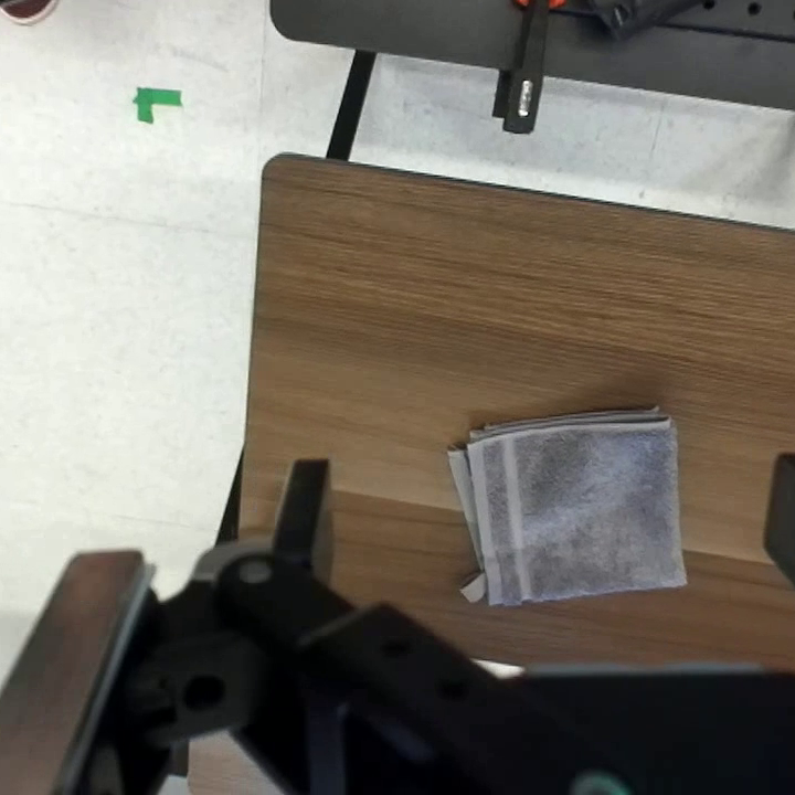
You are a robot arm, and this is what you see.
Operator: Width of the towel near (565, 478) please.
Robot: 18.2cm
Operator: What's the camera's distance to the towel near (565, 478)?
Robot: 69.5cm
